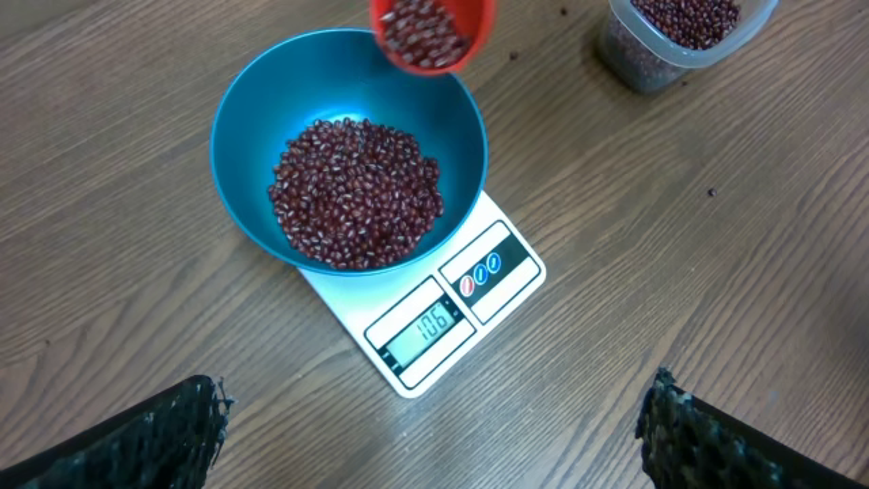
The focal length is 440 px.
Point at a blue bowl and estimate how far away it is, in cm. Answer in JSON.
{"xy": [323, 76], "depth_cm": 31.8}
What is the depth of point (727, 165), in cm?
42.8
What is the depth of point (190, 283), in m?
0.330
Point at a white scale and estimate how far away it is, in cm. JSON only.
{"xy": [417, 313], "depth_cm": 32.7}
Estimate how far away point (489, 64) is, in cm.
42.3
